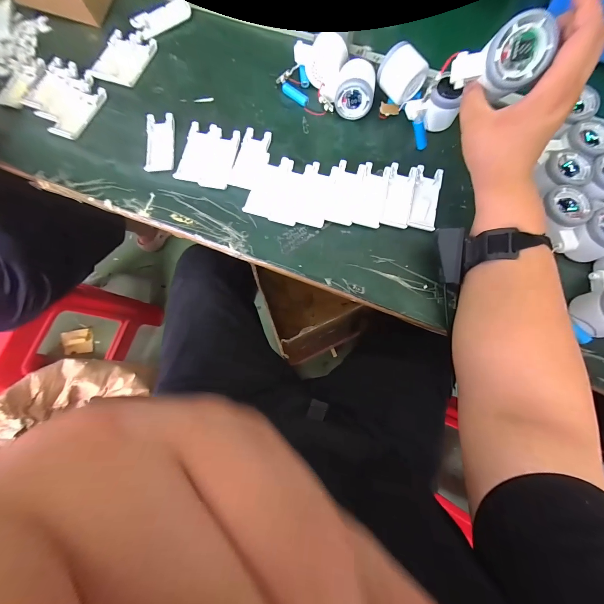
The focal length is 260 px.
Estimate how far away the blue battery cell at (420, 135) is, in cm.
40.8
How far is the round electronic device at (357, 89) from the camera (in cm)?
42.0
